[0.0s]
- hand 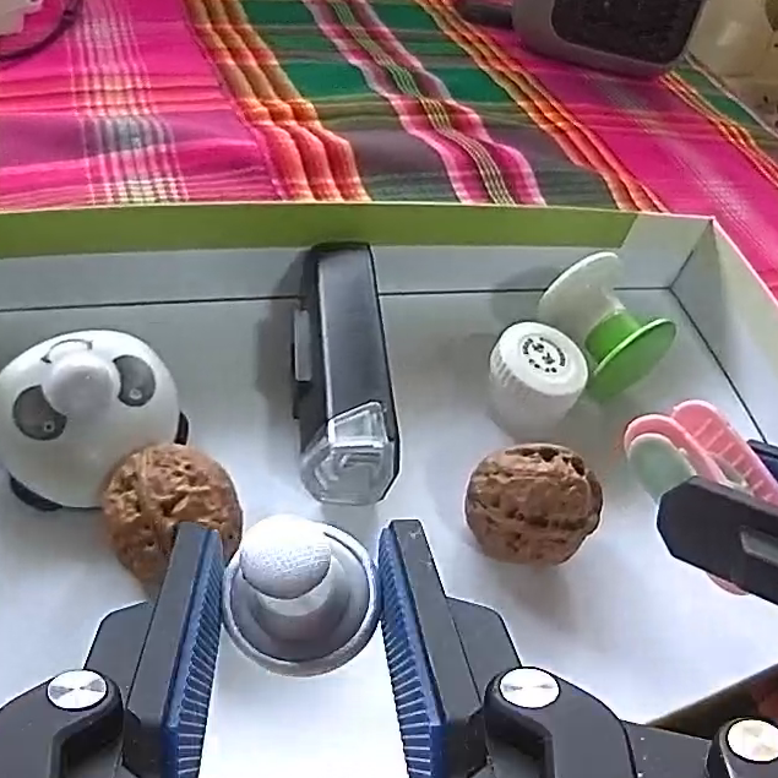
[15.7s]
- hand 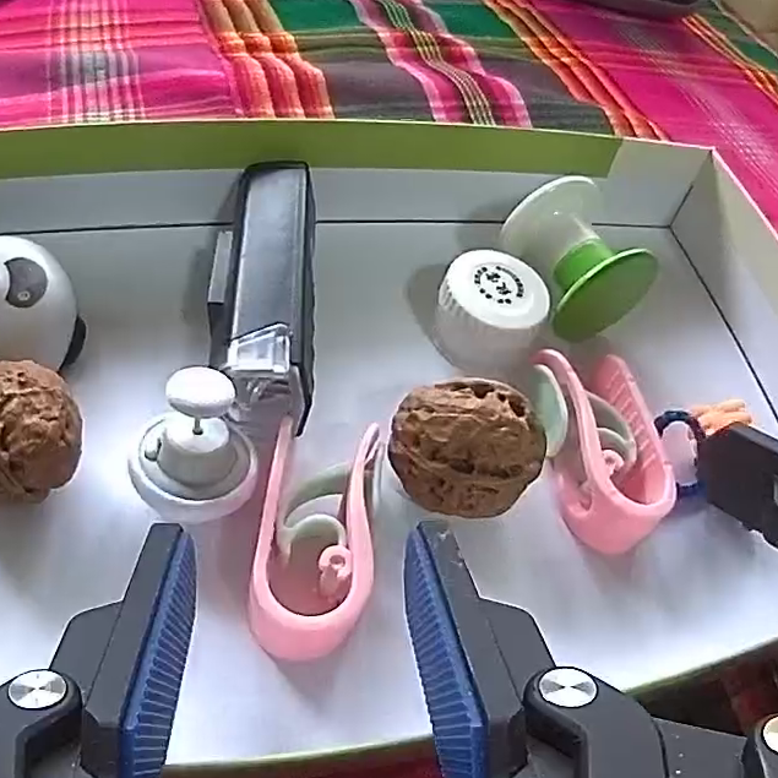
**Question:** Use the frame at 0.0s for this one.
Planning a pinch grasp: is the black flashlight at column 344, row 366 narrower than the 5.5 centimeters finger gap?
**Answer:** Yes.

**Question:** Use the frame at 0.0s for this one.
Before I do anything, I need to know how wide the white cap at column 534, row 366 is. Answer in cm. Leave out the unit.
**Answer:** 2.7

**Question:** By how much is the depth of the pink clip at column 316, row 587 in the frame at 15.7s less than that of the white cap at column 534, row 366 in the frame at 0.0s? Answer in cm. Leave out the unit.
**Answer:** 5.9

